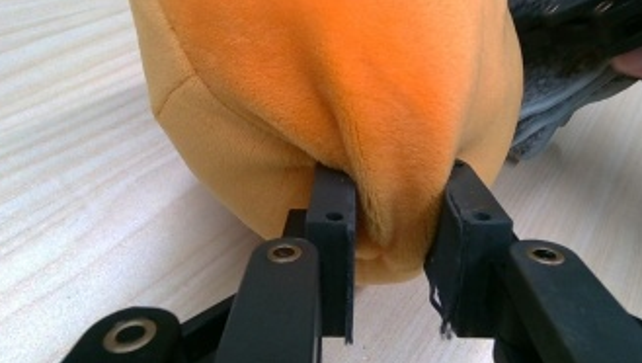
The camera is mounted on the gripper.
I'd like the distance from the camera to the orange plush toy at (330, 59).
3.2 inches

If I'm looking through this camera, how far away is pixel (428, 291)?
6.7 inches

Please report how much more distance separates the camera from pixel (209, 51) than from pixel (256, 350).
1.3 inches

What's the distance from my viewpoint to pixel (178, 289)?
5.9 inches

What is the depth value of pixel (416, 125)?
3.3 inches

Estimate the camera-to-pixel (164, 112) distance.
3.9 inches

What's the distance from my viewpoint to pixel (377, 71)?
3.2 inches

